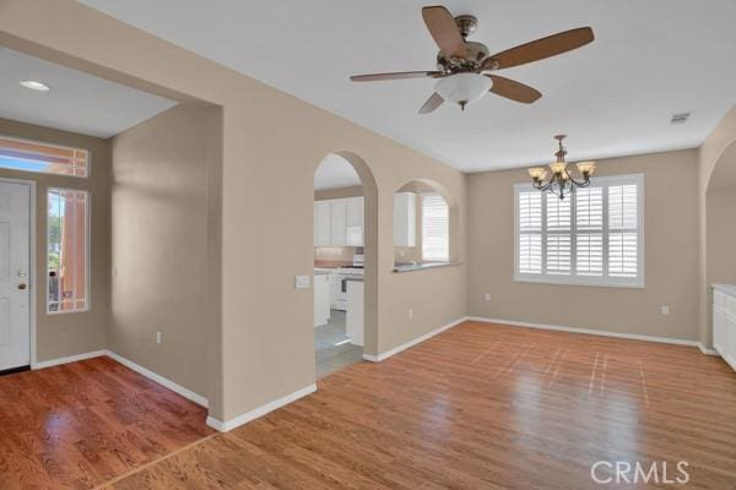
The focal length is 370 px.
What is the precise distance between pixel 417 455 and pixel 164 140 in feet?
11.9

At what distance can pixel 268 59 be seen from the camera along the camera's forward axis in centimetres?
265

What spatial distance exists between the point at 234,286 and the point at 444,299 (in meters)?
3.91

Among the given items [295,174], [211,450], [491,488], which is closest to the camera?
[491,488]

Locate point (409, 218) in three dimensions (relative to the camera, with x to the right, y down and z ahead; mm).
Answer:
(765, -491, 6930)

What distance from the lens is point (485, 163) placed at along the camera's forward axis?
235 inches

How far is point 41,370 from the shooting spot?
410 cm

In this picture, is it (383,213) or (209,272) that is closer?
(209,272)

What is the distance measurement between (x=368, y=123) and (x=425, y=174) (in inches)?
63.9

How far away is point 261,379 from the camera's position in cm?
306

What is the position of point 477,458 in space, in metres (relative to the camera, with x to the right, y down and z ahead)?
(0.72, 1.40, 2.44)

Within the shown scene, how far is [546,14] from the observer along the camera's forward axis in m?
2.10

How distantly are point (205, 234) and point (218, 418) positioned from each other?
4.90 ft

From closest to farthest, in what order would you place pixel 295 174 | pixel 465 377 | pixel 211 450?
pixel 211 450
pixel 295 174
pixel 465 377

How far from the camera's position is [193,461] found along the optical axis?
7.94 feet

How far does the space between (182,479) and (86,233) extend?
359 centimetres

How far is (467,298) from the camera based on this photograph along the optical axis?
22.4 feet

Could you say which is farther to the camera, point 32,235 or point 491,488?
point 32,235

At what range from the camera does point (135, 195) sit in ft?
13.5

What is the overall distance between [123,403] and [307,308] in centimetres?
179

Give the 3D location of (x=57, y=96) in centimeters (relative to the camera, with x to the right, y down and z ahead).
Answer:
(-277, -133, 332)

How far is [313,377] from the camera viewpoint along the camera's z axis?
11.6 ft

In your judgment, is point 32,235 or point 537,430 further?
point 32,235
